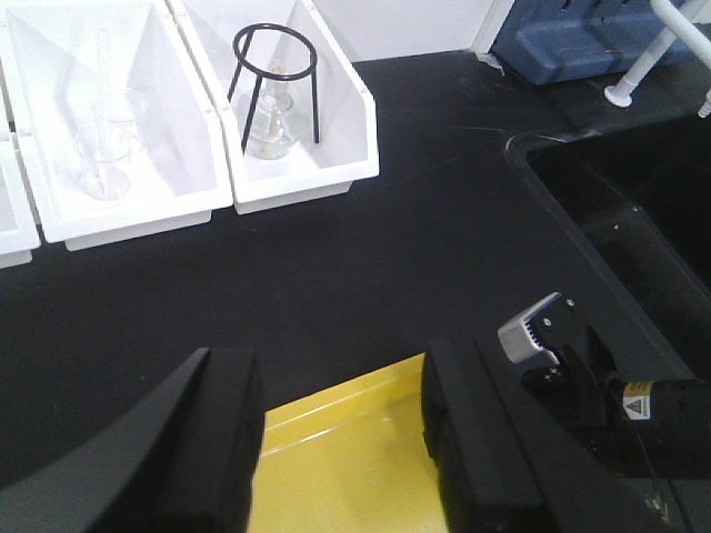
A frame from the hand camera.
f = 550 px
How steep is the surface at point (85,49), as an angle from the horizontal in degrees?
87 deg.
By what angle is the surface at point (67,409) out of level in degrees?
0 deg.
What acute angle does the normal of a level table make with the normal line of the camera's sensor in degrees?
36 deg.
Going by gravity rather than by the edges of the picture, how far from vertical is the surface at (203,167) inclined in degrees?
5 deg.
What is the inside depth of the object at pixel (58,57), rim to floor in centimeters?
10.7 cm.
